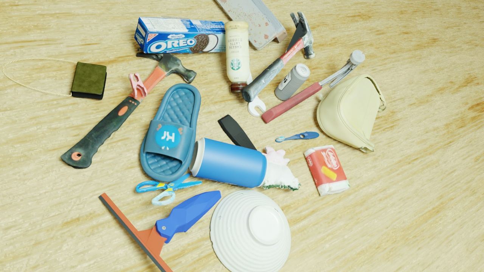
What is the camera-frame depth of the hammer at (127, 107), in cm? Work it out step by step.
Opposite edges: (61, 159), (181, 61)
True span across the line of sight ≈ 31.3 cm
Apparent span = sqrt((181 - 61)^2 + (159 - 61)^2) = 155 px
Focal length ≈ 350 px
Depth = focal length * true span / apparent span = 350 * 31.3 / 155 = 70.7 cm
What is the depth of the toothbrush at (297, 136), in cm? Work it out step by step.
Opposite edges: (275, 139), (319, 134)
True span across the line of sight ≈ 10.7 cm
Apparent span = sqrt((319 - 275)^2 + (139 - 134)^2) = 44 px
Depth = focal length * true span / apparent span = 350 * 10.7 / 44 = 85.1 cm
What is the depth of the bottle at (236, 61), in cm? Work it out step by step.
Opposite edges: (235, 20), (240, 92)
True span across the line of sight ≈ 16.9 cm
Apparent span = sqrt((240 - 235)^2 + (92 - 20)^2) = 72 px
Depth = focal length * true span / apparent span = 350 * 16.9 / 72 = 82.2 cm
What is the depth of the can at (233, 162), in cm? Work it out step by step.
Opposite edges: (193, 155), (266, 172)
True span across the line of sight ≈ 15.1 cm
Apparent span = sqrt((266 - 193)^2 + (172 - 155)^2) = 75 px
Depth = focal length * true span / apparent span = 350 * 15.1 / 75 = 70.5 cm
